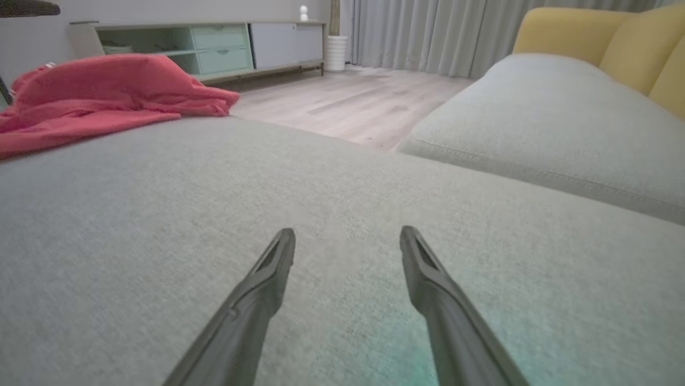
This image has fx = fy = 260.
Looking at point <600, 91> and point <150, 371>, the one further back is point <600, 91>.
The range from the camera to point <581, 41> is 1.76 metres.
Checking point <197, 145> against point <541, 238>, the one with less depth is point <541, 238>.
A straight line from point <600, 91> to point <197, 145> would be 0.98 metres long.
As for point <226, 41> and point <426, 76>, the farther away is point <426, 76>.
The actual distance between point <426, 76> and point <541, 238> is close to 3.37 metres.
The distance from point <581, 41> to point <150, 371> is 2.73 metres.
